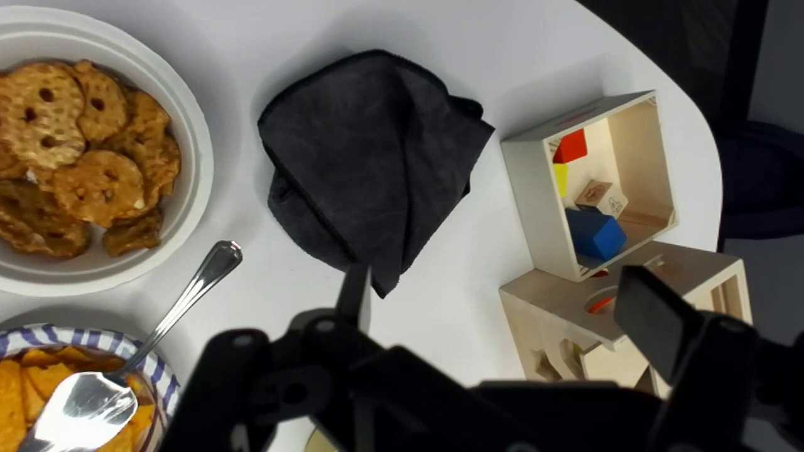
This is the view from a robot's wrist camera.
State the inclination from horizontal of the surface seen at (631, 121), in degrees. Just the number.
87
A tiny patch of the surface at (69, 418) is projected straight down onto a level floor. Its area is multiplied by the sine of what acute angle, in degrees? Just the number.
85
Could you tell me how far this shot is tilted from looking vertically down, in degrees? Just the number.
24
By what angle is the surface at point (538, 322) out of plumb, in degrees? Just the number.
0
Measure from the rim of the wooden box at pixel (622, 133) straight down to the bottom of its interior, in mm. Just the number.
59
